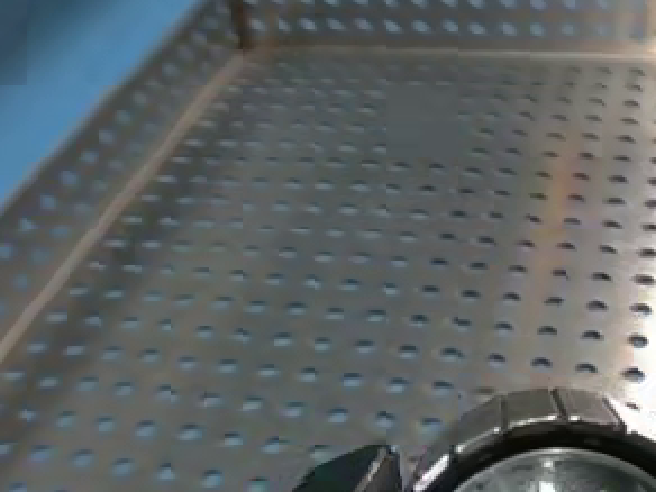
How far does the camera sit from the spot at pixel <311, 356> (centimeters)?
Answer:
~29.6 cm
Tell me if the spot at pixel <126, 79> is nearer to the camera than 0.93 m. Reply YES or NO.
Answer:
YES
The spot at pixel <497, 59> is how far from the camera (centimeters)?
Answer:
~42.5 cm
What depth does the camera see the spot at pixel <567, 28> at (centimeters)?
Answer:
~41.6 cm
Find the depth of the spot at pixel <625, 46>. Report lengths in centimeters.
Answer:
~40.7 cm
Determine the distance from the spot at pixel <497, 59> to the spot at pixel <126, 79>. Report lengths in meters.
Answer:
~0.168 m
